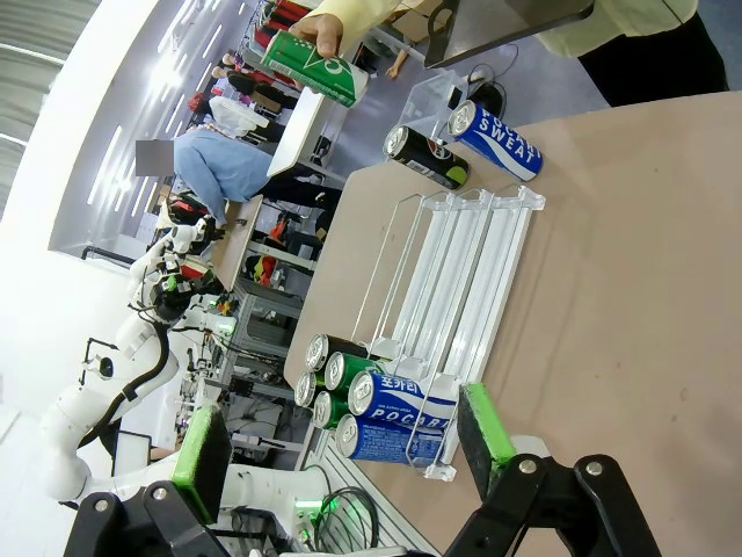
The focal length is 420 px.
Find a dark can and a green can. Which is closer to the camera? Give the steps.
Dark can: at (406, 145), depth ≈ 59.7 cm
Green can: at (331, 409), depth ≈ 52.6 cm
Comparison: 52.6 < 59.7
Closer to the camera: green can
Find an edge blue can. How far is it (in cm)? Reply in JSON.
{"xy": [478, 128], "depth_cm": 48.7}
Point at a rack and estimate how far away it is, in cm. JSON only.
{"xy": [446, 290], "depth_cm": 61.5}
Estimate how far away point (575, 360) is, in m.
0.404
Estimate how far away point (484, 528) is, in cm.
7.7
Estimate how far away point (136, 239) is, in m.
3.863
